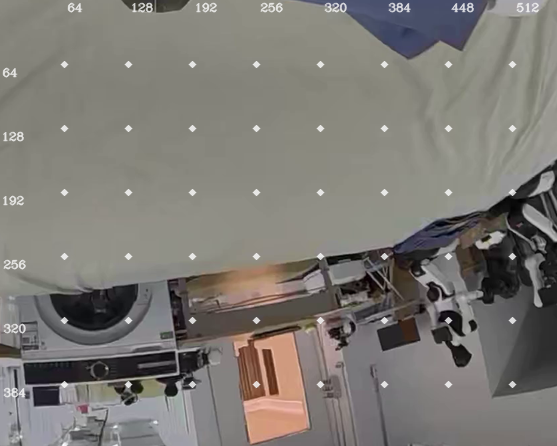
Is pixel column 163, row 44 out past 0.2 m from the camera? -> Yes
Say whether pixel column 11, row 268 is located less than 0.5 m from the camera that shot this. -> No
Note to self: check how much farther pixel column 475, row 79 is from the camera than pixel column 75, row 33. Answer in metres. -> 0.24 m
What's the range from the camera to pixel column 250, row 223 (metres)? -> 0.74 m
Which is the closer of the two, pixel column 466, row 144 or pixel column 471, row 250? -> Pixel column 466, row 144
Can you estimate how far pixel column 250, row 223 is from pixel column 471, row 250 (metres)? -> 4.83 m
